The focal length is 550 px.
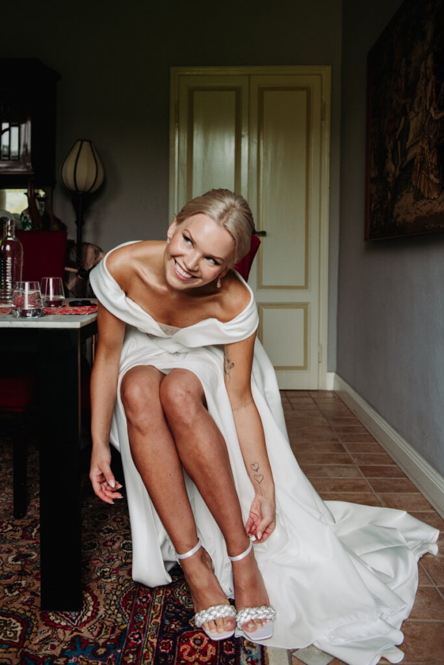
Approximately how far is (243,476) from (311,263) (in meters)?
3.04

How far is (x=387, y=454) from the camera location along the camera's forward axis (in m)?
2.80

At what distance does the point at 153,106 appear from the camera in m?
4.32

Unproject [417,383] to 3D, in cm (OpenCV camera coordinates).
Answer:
(86, 23, 243)

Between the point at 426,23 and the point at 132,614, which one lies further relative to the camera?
the point at 426,23

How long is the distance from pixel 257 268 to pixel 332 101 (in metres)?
1.41

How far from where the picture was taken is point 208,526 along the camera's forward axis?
1549 mm

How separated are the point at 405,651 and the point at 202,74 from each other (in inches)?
159

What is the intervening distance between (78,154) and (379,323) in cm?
250

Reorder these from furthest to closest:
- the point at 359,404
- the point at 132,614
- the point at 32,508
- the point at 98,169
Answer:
the point at 98,169
the point at 359,404
the point at 32,508
the point at 132,614

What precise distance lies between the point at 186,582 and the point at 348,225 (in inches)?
119

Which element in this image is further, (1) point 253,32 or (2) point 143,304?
(1) point 253,32

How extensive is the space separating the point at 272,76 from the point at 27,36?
6.33 ft

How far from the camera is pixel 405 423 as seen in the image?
2.61m

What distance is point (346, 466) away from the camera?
259 centimetres

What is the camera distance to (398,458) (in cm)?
264

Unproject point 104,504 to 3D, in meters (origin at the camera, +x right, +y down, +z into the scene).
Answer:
(-0.45, 0.66, 2.11)

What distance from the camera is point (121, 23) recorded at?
14.0 feet

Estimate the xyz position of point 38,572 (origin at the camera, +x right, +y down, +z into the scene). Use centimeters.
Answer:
(-54, 70, 161)

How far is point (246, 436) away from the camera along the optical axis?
1510mm

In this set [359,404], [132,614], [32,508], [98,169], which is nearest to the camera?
[132,614]

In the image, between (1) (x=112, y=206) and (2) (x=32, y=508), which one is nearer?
(2) (x=32, y=508)

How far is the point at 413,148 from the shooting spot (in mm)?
2422
